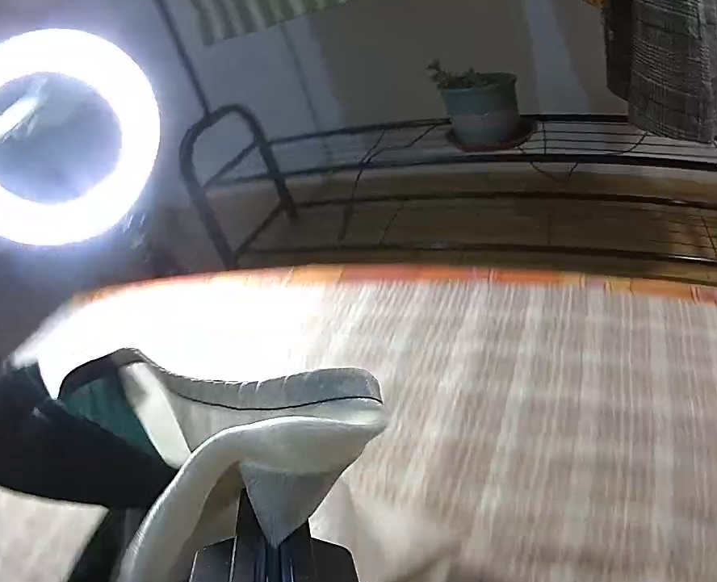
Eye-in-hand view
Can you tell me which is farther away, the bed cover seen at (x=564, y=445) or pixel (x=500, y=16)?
Out of the bed cover seen at (x=564, y=445) and pixel (x=500, y=16), the one further from the camera is pixel (x=500, y=16).
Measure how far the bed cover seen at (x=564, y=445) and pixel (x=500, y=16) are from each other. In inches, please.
The segment joining the bed cover seen at (x=564, y=445) and pixel (x=500, y=16) has a length of 46 inches.
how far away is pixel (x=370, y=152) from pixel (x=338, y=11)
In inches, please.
The direct distance between pixel (x=338, y=11) and pixel (x=370, y=152) works out to 18 inches.
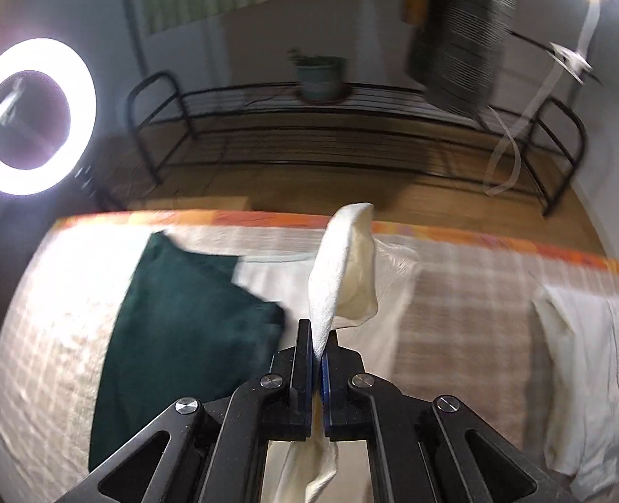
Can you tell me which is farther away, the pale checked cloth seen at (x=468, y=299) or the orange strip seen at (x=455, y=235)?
Out of the pale checked cloth seen at (x=468, y=299) and the orange strip seen at (x=455, y=235), the one further from the camera is the orange strip.
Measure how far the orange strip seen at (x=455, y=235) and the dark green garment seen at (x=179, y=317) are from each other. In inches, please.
The segment joining the orange strip seen at (x=455, y=235) and the dark green garment seen at (x=179, y=317) has a length of 12 inches.
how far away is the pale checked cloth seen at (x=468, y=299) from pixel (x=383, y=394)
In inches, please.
The direct distance between pixel (x=383, y=394) and the pale checked cloth seen at (x=468, y=299) works out to 8 inches.
